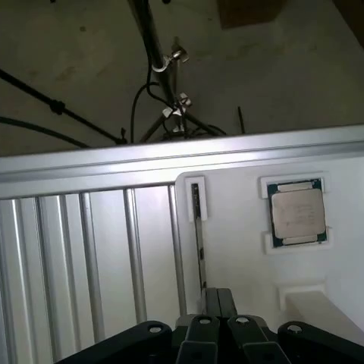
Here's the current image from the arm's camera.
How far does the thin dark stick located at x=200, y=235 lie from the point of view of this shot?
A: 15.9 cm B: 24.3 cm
B
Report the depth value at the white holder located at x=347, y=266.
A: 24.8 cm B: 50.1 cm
A
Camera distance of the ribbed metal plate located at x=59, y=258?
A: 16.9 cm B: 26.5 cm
B
